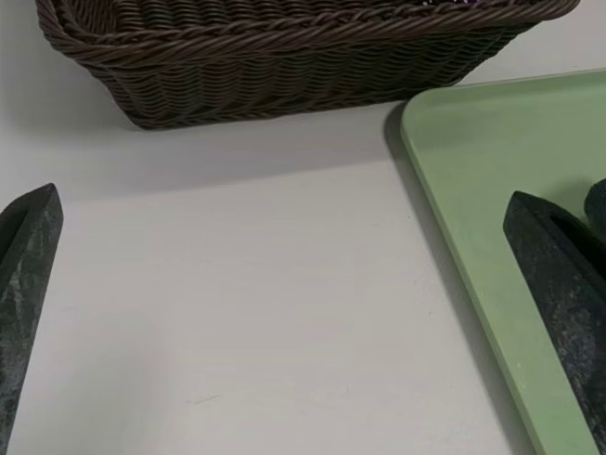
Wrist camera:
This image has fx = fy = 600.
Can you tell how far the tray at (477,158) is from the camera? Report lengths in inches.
15.5 in.
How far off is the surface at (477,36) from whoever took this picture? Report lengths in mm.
346 mm.
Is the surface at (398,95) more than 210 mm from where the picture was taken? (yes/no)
Yes.
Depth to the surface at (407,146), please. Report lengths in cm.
38.4 cm.
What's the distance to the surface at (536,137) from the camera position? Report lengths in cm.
41.0 cm.
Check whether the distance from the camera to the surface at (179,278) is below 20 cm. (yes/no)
No.
